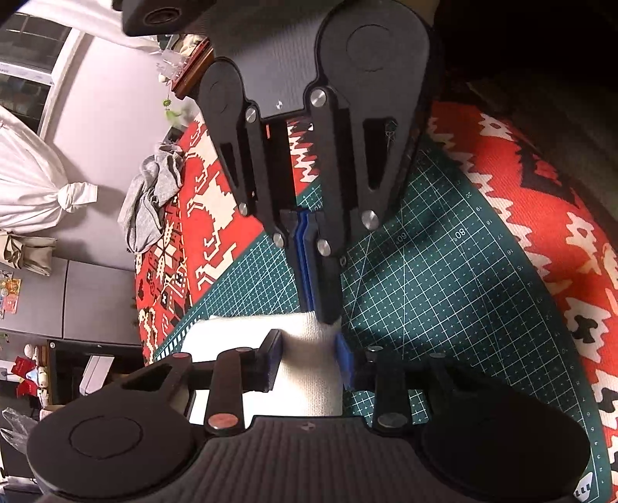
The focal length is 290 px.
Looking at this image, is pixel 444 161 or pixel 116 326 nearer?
pixel 444 161

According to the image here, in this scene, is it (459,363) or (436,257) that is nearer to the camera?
(459,363)

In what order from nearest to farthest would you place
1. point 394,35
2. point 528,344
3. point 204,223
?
1. point 394,35
2. point 528,344
3. point 204,223

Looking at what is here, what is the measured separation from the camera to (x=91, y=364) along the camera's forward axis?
3.756 ft

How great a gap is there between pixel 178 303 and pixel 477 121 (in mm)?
375

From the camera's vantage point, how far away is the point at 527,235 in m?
0.119

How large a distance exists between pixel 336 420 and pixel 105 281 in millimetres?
1831

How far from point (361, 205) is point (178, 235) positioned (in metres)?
0.345

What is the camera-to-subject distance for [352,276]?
0.186m

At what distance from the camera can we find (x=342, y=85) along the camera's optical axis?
85 mm

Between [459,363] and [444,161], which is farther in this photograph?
[444,161]

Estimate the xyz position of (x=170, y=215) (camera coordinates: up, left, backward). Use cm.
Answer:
(8.6, 21.9, -41.4)

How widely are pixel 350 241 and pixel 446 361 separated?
0.206ft

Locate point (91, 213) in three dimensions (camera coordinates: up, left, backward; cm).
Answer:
(30.8, 118.3, -121.0)

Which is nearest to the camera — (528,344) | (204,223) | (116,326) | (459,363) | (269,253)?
(459,363)

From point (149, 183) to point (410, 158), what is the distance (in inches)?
18.39

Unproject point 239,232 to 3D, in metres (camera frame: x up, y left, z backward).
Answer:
(0.037, 0.069, -0.280)

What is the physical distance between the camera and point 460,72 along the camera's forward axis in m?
0.149

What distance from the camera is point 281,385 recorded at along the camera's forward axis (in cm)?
15.9

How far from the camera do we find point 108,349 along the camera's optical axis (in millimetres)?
1243

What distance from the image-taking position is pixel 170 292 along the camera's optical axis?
373mm

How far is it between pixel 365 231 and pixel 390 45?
0.072m

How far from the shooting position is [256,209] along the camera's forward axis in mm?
151
